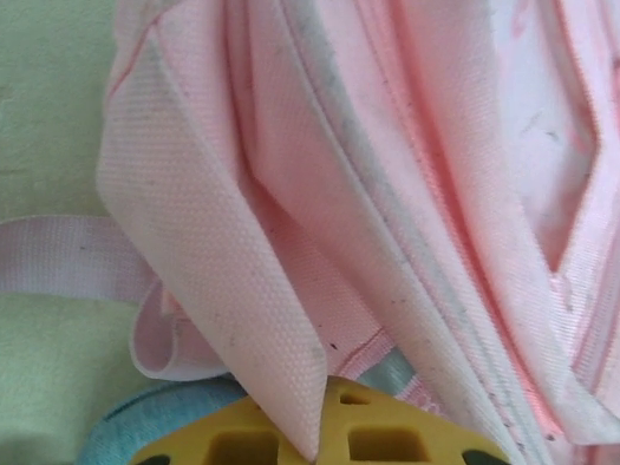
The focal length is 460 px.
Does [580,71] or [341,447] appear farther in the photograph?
[580,71]

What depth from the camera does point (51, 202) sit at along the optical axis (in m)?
0.139

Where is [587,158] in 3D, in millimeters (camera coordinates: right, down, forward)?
(109, -29, 179)

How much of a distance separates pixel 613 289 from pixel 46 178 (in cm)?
20.0

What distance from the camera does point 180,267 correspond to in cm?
7.1

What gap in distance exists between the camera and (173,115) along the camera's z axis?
0.235 ft

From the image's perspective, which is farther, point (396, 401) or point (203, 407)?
point (203, 407)

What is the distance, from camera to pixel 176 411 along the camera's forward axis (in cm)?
13.4

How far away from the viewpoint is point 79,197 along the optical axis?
14.2cm

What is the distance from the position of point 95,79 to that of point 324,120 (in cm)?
10.1

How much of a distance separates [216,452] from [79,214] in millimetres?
100

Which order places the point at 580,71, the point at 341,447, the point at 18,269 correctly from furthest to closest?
the point at 580,71, the point at 18,269, the point at 341,447

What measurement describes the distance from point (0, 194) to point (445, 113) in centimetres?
12.7

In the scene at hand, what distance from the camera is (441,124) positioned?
0.115m

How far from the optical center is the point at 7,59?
0.443 ft

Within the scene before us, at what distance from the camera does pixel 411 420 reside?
0.072 m

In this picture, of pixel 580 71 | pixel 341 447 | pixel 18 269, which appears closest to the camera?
pixel 341 447

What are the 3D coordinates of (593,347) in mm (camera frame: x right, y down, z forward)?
(102, 41, 164)

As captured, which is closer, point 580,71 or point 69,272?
point 69,272

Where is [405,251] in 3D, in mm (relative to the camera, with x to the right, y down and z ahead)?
(18, 4, 87)

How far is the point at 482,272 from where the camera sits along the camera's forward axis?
119mm

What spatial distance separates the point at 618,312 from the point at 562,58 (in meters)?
0.100

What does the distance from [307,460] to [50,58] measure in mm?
140
